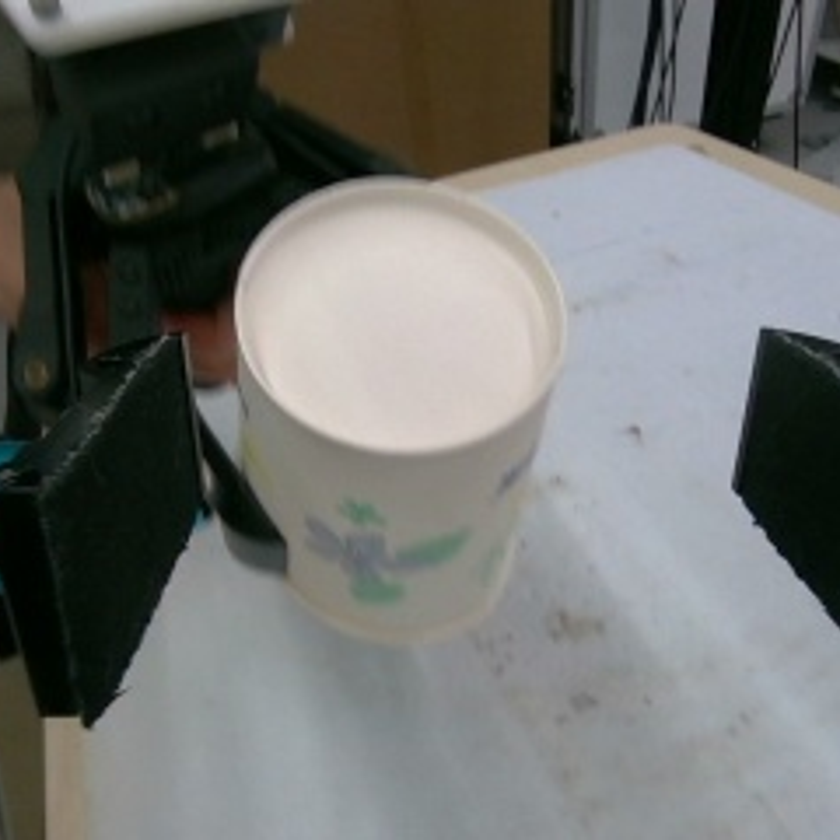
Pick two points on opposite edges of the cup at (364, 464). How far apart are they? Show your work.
Actual span ≈ 9.3 cm
Edges: (326, 621), (433, 186)
Apparent span = sqrt((433 - 326)^2 + (621 - 186)^2) = 448 px
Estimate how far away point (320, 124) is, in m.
0.213
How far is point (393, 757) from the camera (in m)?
0.245
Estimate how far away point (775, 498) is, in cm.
10.3
